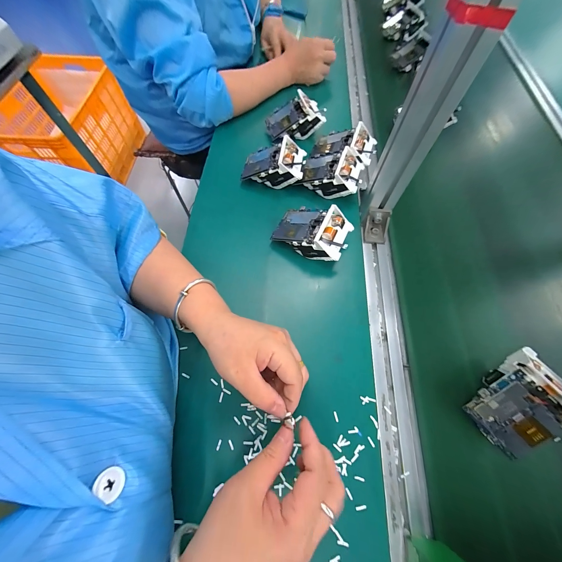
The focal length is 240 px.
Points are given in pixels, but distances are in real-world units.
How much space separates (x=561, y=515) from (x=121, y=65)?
106.1cm

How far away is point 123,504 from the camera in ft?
0.538

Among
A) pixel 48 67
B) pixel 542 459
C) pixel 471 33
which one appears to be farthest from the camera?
pixel 48 67

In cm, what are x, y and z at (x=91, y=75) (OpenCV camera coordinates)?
(-107.2, -116.3, 135.6)

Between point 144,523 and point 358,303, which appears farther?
point 358,303

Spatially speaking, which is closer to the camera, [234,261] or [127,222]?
[127,222]

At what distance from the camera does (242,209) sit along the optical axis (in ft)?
1.435

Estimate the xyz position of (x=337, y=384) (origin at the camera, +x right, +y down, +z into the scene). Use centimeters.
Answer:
(7.6, 13.9, 32.2)

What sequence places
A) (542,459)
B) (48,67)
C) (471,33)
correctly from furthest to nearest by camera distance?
(48,67) > (542,459) > (471,33)

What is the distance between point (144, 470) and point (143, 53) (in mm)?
648

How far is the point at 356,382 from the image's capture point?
0.319 metres

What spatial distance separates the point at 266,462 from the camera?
190mm

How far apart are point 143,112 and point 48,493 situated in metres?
0.856

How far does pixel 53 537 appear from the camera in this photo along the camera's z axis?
0.139 meters

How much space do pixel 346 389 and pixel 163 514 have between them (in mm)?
224

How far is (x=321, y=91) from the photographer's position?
0.590m

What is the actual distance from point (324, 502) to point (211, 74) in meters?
0.677

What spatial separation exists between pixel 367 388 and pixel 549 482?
20.0 centimetres

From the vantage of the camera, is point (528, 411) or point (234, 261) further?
point (234, 261)

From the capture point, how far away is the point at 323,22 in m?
0.778

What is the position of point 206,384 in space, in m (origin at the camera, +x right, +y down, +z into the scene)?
(-0.098, 0.137, 0.316)

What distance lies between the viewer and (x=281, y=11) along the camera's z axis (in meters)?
0.681

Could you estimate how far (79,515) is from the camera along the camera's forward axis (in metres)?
0.148
